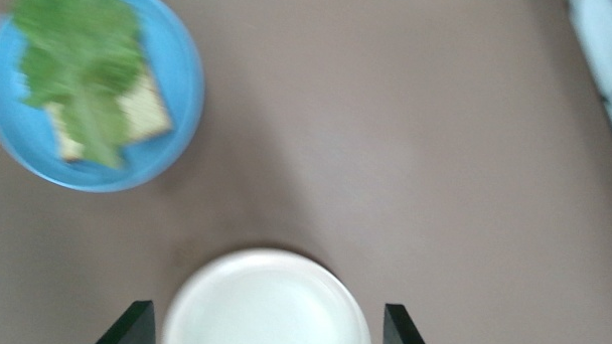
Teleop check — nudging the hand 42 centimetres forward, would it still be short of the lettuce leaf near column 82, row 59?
Nope.

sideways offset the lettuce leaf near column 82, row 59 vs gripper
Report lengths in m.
My estimate is 0.182 metres to the left.

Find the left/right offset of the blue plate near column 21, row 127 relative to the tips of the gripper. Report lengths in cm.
25.0 centimetres to the left, approximately.

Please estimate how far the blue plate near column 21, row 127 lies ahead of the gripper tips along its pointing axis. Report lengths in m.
The blue plate near column 21, row 127: 0.216 metres.

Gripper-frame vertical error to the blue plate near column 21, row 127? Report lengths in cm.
Shift 7.8 centimetres up.

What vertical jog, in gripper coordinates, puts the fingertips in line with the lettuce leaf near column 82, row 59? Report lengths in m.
You'd move 0.138 metres up.

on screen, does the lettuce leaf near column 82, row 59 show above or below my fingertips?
In the picture, the lettuce leaf near column 82, row 59 is above the fingertips.

